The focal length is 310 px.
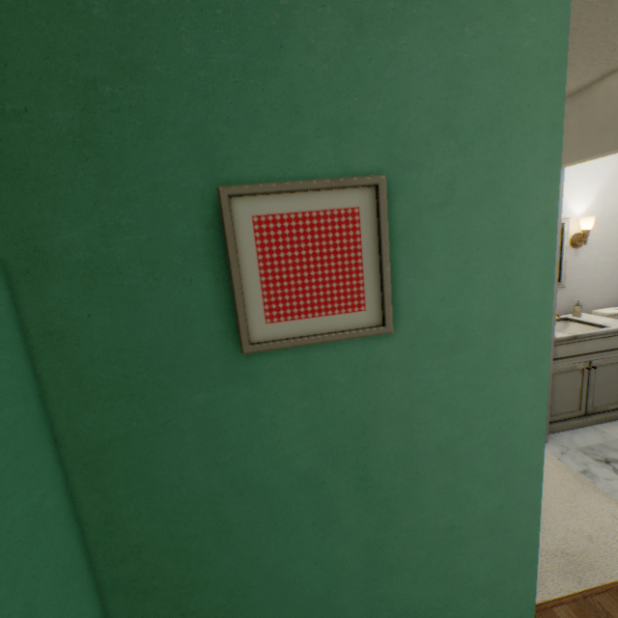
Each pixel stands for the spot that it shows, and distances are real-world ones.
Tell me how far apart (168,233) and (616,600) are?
2.43 meters

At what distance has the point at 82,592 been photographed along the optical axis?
70cm

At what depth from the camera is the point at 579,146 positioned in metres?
1.88

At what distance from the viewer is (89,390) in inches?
26.1

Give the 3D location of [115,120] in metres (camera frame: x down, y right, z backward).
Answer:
(-0.36, -0.36, -0.58)

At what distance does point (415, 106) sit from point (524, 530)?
47.8 inches

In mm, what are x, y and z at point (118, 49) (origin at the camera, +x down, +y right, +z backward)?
(-472, -347, -562)

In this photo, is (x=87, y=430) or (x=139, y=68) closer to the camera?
(x=139, y=68)

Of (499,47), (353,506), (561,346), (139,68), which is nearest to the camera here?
(139,68)

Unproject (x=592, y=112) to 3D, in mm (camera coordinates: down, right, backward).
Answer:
(-1138, 1641, -1789)

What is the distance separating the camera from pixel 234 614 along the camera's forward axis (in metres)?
0.83

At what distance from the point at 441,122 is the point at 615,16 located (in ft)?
4.15

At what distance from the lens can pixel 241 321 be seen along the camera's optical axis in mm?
667

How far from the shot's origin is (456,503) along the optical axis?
875mm

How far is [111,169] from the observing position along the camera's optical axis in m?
0.60

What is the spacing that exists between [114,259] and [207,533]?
69cm

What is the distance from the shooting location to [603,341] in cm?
255

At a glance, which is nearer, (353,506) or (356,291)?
(356,291)

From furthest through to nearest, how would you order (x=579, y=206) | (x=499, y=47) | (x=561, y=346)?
(x=579, y=206), (x=561, y=346), (x=499, y=47)

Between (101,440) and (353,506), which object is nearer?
(101,440)

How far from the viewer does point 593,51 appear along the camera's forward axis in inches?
56.4

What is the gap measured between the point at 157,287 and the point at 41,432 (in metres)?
0.38

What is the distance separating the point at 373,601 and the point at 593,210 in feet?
11.9
